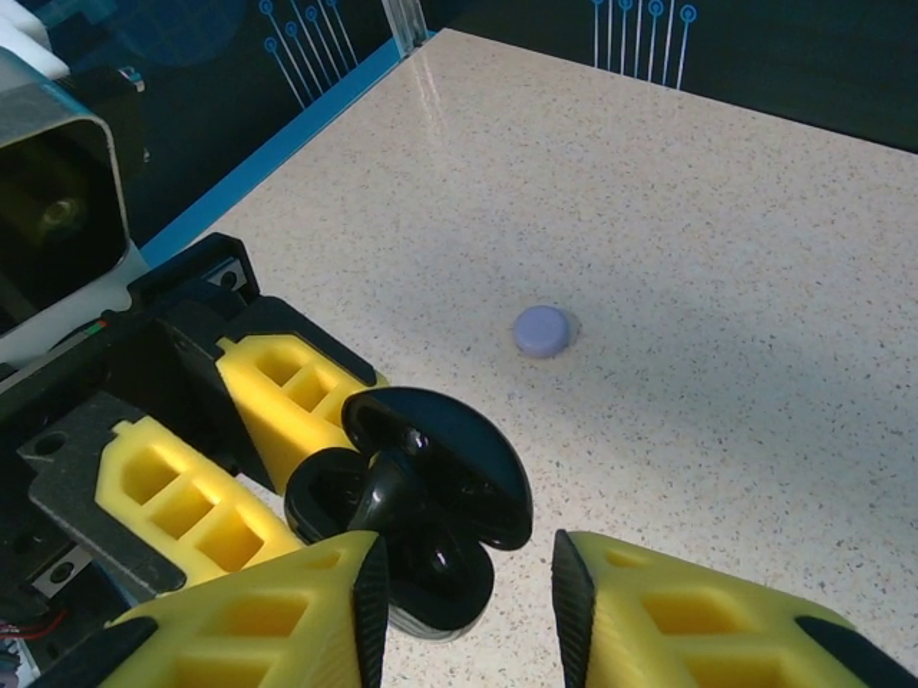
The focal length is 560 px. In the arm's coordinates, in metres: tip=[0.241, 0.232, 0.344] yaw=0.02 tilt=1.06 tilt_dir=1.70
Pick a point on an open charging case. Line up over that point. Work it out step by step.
Open charging case: at (431, 473)
Spot straight below the gripper: (491, 584)
Gap right in the image ≈ -0.012 m
Gap up in the image ≈ 0.021 m
Image right, in the arm's axes = (cos(yaw), sin(yaw)) = (cos(0.02), sin(0.02)) = (1.000, 0.020)
Image up, in the arm's axes = (-sin(yaw), cos(yaw)) = (-0.020, 1.000)
Move = gap right × image right + gap up × image up = -0.012 × (1.000, 0.020) + 0.021 × (-0.020, 1.000) = (-0.012, 0.021) m
New position = tip + move = (0.241, 0.232) + (-0.012, 0.021) = (0.229, 0.253) m
Length of the move = √((-0.012)² + 0.021²) = 0.024 m
Already lined up (within 0.02 m)? 0.024 ≥ 0.02, so no
